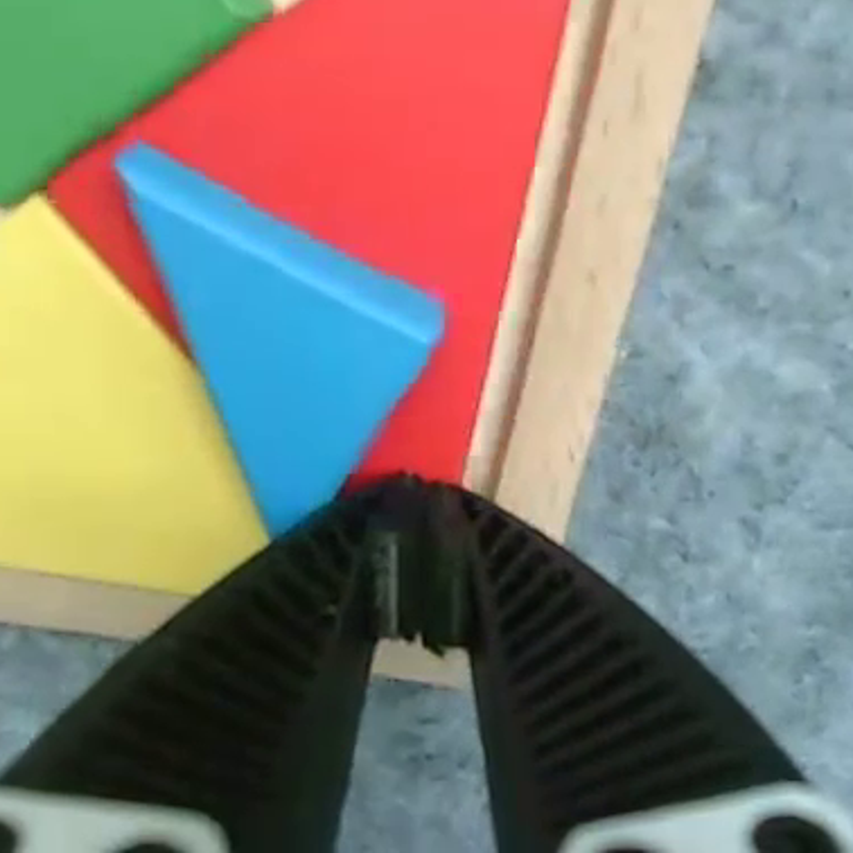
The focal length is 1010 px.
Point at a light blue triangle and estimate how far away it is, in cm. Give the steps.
Pixel: (294, 346)
Edges: (188, 347), (375, 269)
Apparent span = √((375 − 188)² + (347 − 269)²) = 203 px
True span ≈ 2.0 cm
Depth = focal length × true span ÷ apparent span = 1010 × 2.0 ÷ 203 = 10.0 cm
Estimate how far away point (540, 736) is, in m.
0.085
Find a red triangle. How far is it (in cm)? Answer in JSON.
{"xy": [420, 109], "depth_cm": 9.9}
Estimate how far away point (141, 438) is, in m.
0.115
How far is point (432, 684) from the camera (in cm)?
13.0
